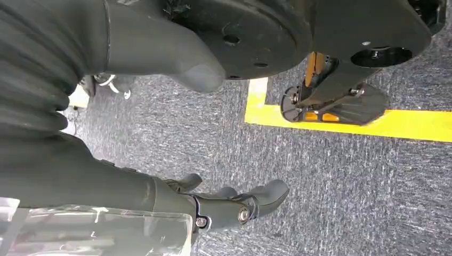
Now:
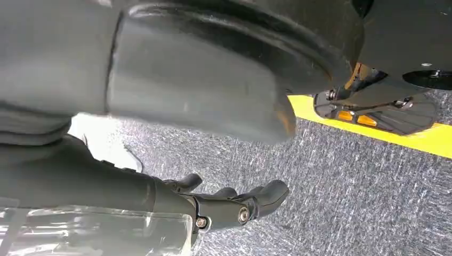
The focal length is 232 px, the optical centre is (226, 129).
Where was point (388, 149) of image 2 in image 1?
[354, 140]
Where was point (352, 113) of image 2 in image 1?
[316, 112]
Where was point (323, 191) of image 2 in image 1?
[305, 191]
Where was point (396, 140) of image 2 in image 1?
[358, 130]
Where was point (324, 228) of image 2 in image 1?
[313, 227]
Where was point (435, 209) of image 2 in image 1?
[403, 185]
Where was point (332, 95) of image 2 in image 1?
[296, 98]
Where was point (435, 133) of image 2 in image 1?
[388, 118]
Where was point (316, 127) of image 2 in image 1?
[287, 131]
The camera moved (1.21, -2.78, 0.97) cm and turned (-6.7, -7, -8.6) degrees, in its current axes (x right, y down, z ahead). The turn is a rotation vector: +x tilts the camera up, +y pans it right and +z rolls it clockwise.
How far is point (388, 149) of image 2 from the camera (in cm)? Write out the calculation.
Match in image 1: (354, 140)
Lens distortion: small
With the camera's turn undone = (354, 140) rotated by (6.7, 7, 8.6) degrees = (392, 135)
Parallax in y = 135 - 149 = -14 px
Pixels from centre = 135 - 129 = 6 px
Depth = (focal length * move down - pixels from centre * move ahead) / parallax = (232 * (-2.78) - 6 * 0.97) / (-14) = (-644.96 - 5.82) / (-14) = -650.78 / (-14) = 46.5 cm
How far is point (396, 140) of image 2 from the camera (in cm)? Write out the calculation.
Match in image 1: (358, 130)
Lens distortion: small
With the camera's turn undone = (358, 130) rotated by (6.7, 7, 8.6) degrees = (399, 126)
Parallax in y = 126 - 140 = -14 px
Pixels from centre = 126 - 129 = -3 px
Depth = (focal length * move down - pixels from centre * move ahead) / parallax = (232 * (-2.78) - (-3) * 0.97) / (-14) = (-644.96 - (-2.91)) / (-14) = -642.05 / (-14) = 45.9 cm
